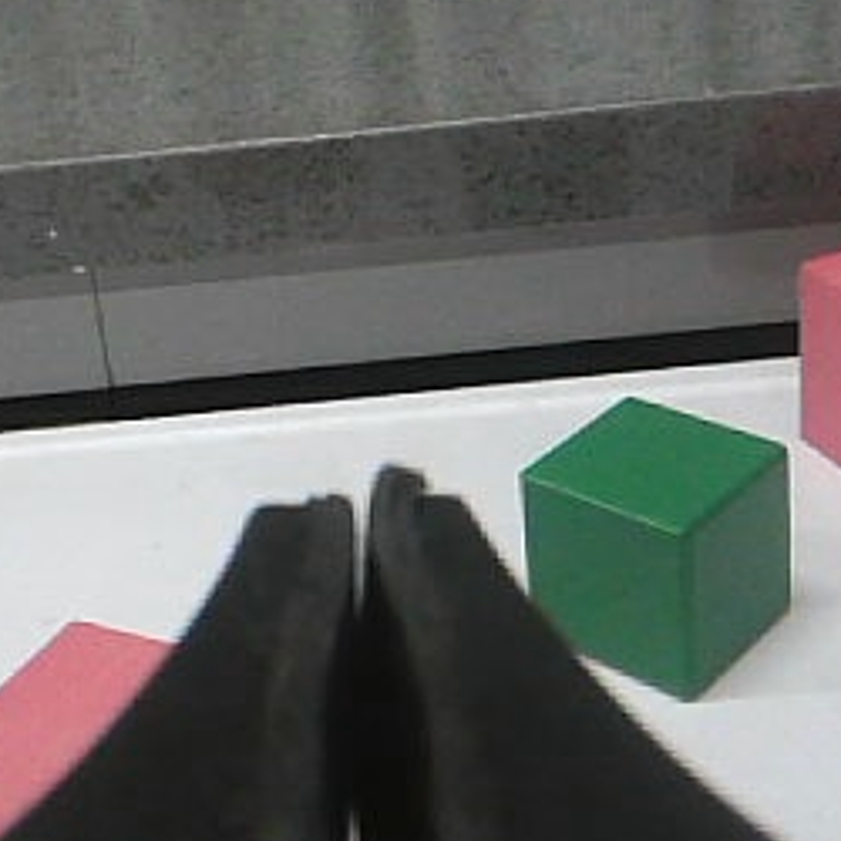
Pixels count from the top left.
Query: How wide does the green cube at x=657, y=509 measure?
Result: ~7.2 cm
